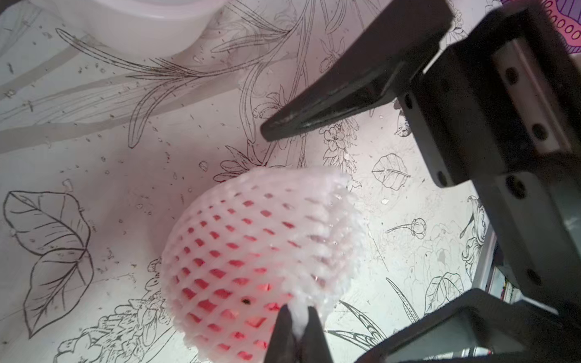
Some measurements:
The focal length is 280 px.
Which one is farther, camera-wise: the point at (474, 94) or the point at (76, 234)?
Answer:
point at (76, 234)
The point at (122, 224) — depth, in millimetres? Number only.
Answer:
162
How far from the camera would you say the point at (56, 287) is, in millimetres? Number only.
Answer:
147
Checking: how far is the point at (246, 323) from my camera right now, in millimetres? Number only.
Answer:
98
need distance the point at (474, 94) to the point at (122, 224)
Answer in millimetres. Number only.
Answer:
183
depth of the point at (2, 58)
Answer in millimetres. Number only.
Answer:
144
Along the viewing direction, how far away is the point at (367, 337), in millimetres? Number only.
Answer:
230
